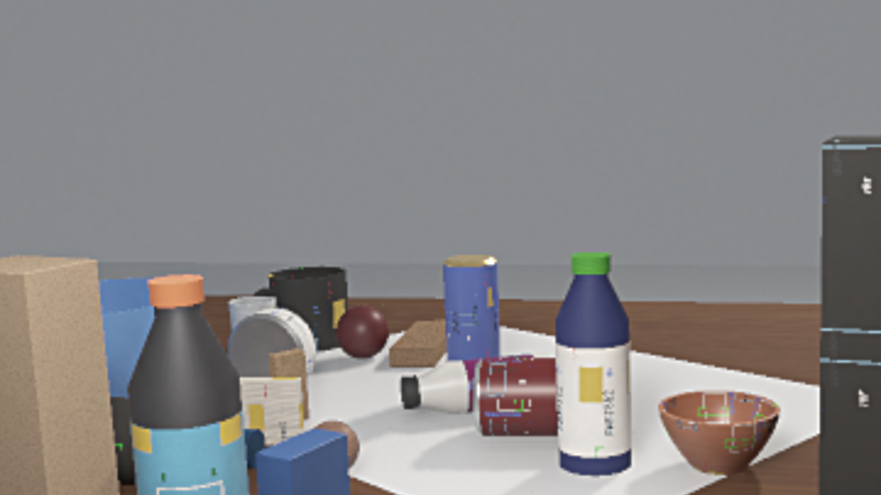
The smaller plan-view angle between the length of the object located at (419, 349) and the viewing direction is 11 degrees.
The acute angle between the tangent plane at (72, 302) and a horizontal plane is 90 degrees.
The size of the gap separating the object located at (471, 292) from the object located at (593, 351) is 0.18 m.
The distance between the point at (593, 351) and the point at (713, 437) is 0.11 m.
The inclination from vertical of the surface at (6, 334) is 0 degrees.
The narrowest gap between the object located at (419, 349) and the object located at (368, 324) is 0.01 m.
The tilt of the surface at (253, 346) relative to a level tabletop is 90 degrees.
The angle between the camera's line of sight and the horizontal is 8 degrees.
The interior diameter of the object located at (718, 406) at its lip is 0.08 m.
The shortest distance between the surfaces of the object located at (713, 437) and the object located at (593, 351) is 0.02 m.
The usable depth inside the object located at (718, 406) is 0.04 m.
